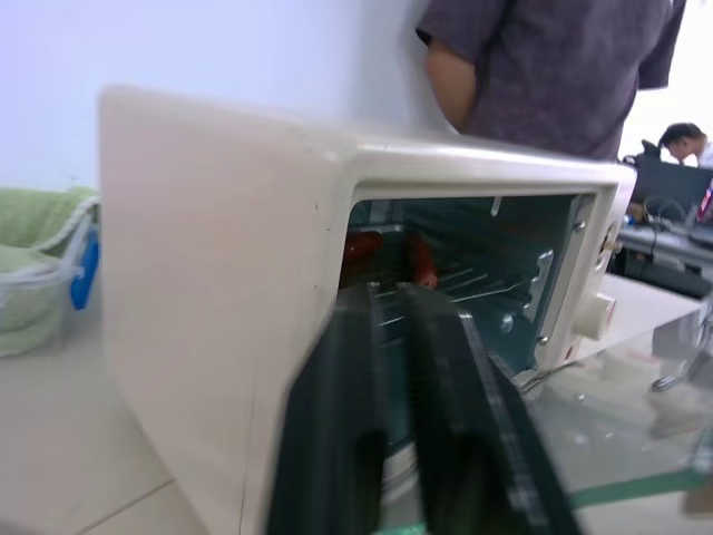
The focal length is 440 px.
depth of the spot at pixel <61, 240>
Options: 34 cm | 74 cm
34 cm
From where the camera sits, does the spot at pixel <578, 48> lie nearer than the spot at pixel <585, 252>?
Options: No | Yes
No
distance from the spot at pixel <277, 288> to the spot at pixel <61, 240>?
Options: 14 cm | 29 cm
29 cm
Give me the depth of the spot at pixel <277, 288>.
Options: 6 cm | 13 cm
13 cm
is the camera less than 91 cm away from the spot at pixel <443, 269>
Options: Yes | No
Yes
